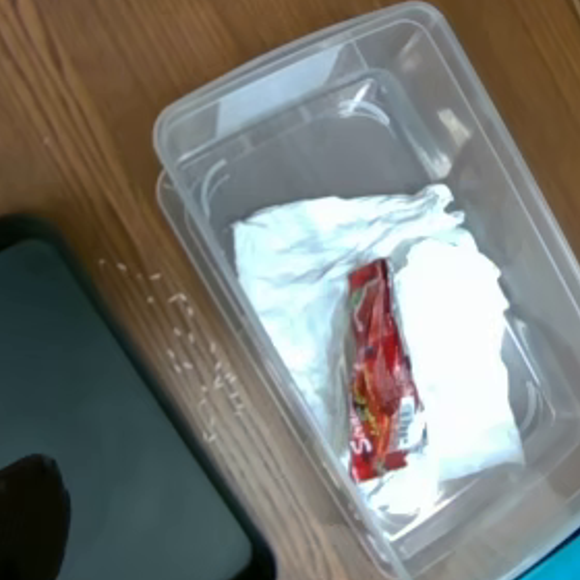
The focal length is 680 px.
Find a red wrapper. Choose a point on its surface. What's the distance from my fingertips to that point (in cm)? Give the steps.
Where the fingertips would meet: at (385, 495), depth ≈ 9.5 cm
Red wrapper: at (386, 433), depth ≈ 41.0 cm
Ahead = object depth - fingertip depth = 41.0 - 9.5 = 31.5 cm
Right of the fingertips ≈ -0.3 cm
Down from the fingertips ≈ 7.4 cm
Distance = √(ahead² + right² + down²) = √(31.5² + (-0.3)² + 7.4²) = 32.4 cm
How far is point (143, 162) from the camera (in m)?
0.434
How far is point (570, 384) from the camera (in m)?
0.488
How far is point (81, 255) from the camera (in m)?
0.417
